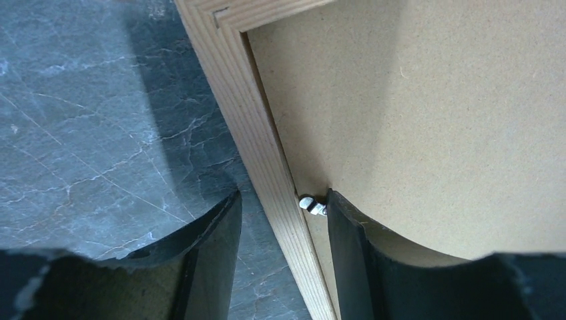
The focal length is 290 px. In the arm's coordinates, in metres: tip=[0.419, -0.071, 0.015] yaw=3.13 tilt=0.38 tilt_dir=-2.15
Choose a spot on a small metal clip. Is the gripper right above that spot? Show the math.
Small metal clip: at (309, 203)
Going straight down, the gripper lands at: (283, 196)
Offset right in the picture: about 0.015 m
Offset up in the picture: about -0.010 m
Picture right, in the arm's axes = (cos(yaw), sin(yaw)) = (cos(3.13), sin(3.13)) = (-1.000, 0.012)
Picture up, in the arm's axes = (-sin(yaw), cos(yaw)) = (-0.012, -1.000)
Move = offset right * picture right + offset up * picture up = 0.015 * (-1.000, 0.012) + (-0.010) * (-0.012, -1.000) = (-0.015, 0.010) m
Goal = tip + move = (0.419, -0.071) + (-0.015, 0.010) = (0.404, -0.061) m
Length of the move = sqrt((-0.015)^2 + 0.010^2) = 0.018 m
Lined up (within 0.02 m)? 0.018 < 0.02, so yes
